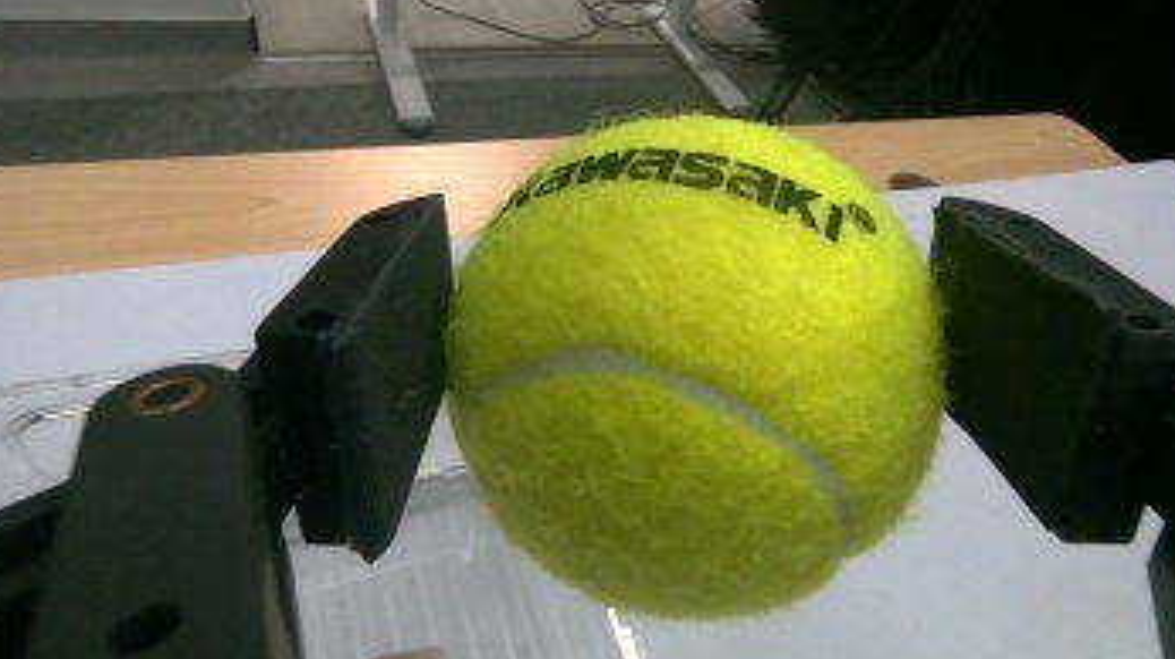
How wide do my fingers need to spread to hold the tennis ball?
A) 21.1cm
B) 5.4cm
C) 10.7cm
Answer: B
